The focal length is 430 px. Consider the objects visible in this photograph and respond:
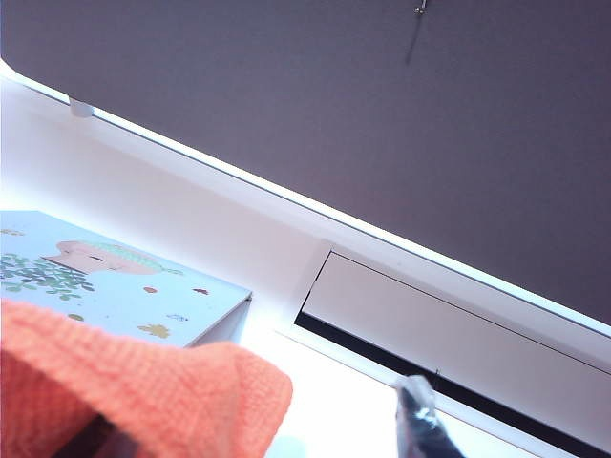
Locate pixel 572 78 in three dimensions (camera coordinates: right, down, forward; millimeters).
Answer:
(170, -97, 284)

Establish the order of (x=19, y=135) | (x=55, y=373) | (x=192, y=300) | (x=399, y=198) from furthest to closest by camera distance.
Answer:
(x=19, y=135)
(x=399, y=198)
(x=192, y=300)
(x=55, y=373)

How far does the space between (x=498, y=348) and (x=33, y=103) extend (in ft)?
1.749

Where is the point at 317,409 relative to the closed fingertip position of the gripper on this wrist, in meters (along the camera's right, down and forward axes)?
(0.013, 0.091, 0.211)

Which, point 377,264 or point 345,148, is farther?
point 377,264

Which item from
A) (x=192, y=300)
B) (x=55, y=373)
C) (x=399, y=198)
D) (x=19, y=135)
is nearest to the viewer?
(x=55, y=373)

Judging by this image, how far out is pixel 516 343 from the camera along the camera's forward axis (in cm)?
38.5

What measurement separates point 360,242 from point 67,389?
368mm

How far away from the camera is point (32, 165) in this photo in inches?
16.25

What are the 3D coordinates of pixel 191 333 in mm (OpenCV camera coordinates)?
(-61, 54, 223)

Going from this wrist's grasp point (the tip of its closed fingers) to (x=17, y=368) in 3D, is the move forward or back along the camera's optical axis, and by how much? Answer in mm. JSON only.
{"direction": "back", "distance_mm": 23}

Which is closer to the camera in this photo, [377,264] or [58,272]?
[58,272]

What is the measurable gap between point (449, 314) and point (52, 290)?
1.021 ft

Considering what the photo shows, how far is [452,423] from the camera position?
0.321 meters

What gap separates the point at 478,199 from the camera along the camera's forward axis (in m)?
0.365

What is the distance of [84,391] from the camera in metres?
0.078

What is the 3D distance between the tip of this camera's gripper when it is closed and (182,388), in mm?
19

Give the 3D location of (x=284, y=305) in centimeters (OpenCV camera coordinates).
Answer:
(-2.3, 6.5, 36.2)

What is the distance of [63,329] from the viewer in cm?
8.1

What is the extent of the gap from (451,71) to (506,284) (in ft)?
0.706

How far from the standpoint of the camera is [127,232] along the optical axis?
1.253 ft

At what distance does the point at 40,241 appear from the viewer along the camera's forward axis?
28.9cm

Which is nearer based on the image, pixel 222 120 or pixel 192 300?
pixel 192 300

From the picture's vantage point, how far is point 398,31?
0.305 m

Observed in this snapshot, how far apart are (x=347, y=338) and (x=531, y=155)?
0.199 meters

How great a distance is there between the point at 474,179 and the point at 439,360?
150 mm

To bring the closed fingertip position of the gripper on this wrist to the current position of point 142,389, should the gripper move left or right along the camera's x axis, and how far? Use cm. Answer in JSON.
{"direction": "left", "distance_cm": 2.4}
